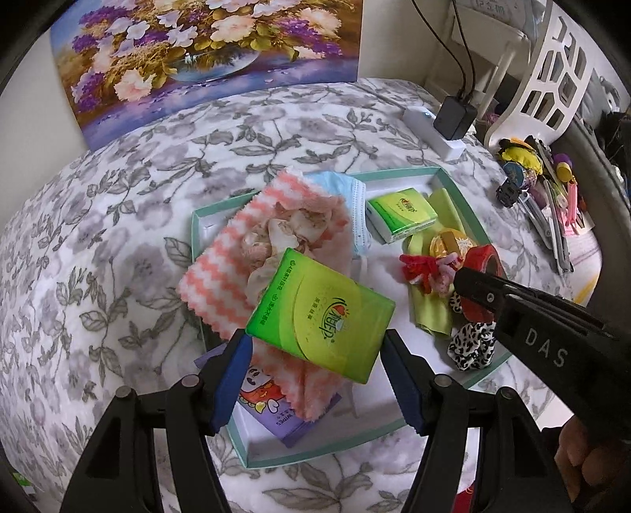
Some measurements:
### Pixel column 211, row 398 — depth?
The depth is 6.9 centimeters.

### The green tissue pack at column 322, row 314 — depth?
The depth is 11.1 centimeters.

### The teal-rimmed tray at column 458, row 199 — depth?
The depth is 24.4 centimeters.

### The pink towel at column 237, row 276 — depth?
The depth is 17.8 centimeters.

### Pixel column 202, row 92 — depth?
The depth is 32.4 centimeters.

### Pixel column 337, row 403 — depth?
The depth is 17.7 centimeters.

